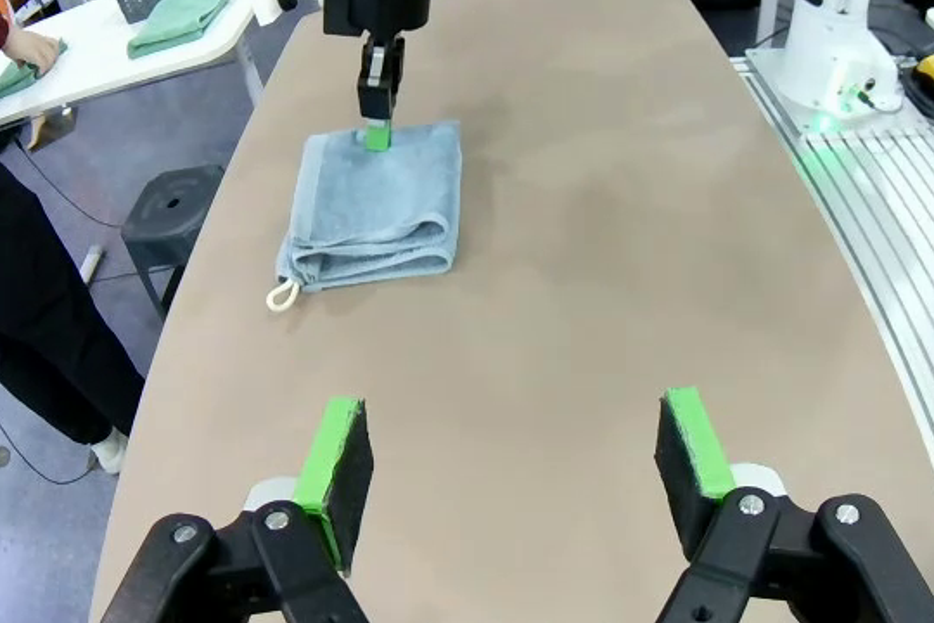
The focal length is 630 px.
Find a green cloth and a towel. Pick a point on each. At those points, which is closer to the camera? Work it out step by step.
Green cloth: pixel (179, 19), depth: about 95.4 cm
Towel: pixel (374, 213), depth: about 54.0 cm
Depths: 54.0 < 95.4
Closer to the camera: towel
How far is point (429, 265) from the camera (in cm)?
52.3
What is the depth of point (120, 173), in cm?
228.5
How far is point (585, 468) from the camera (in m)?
0.388
